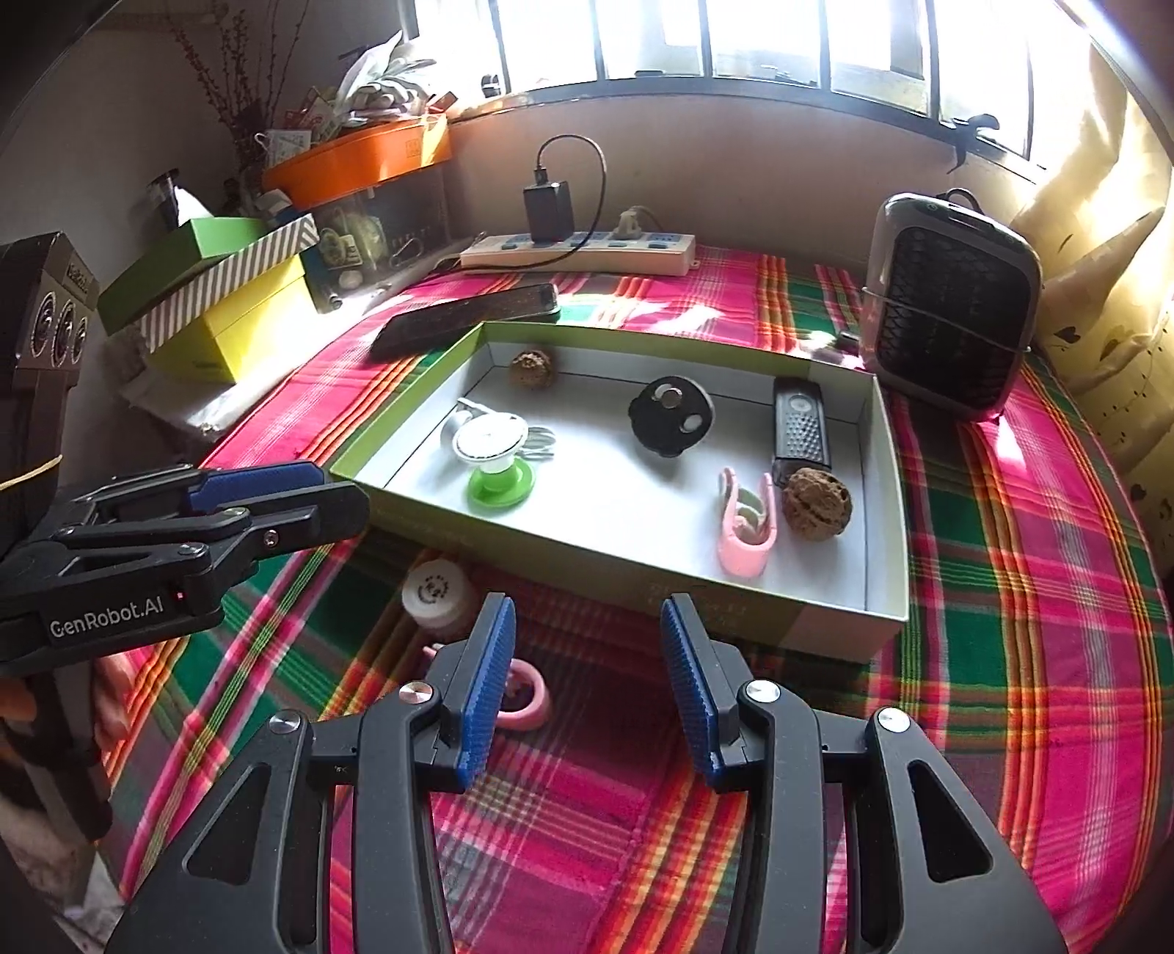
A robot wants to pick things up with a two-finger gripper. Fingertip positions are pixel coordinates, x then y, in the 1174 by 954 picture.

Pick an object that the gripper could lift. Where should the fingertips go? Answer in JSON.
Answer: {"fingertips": [[620, 408], [729, 443]]}

